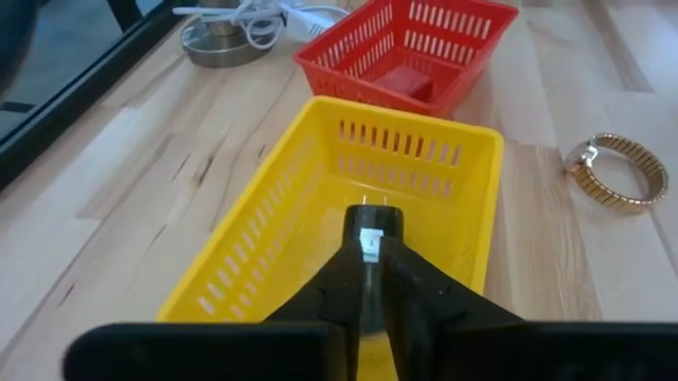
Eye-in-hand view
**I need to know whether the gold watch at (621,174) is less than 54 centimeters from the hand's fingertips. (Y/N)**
Y

